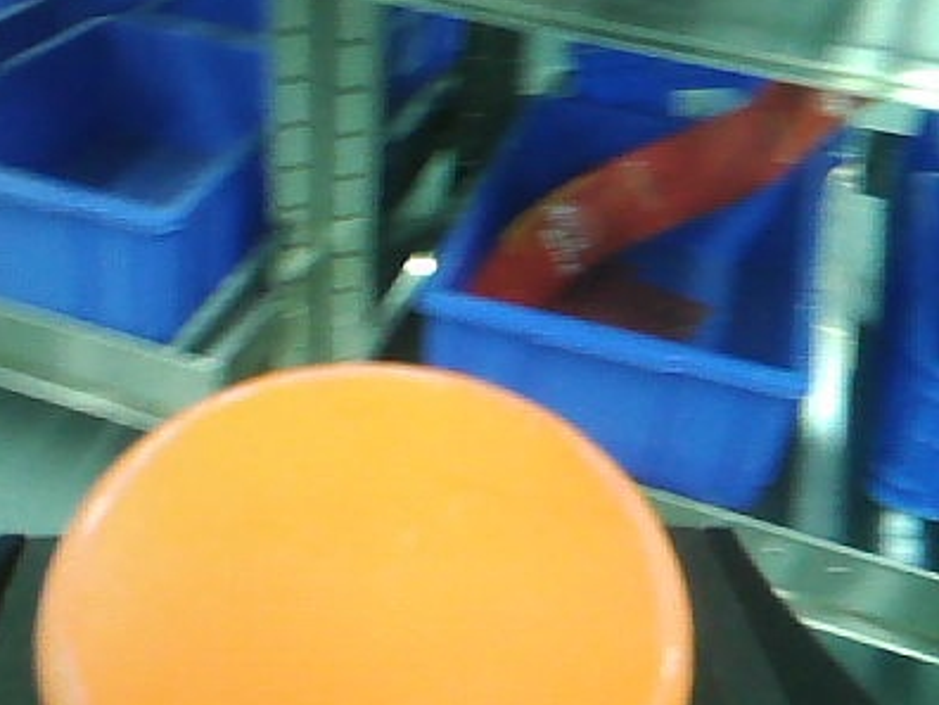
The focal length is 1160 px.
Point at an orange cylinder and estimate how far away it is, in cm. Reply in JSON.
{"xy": [361, 613], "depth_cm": 8.4}
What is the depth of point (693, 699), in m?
0.086
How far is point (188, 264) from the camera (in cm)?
96.2
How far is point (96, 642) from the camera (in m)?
0.083
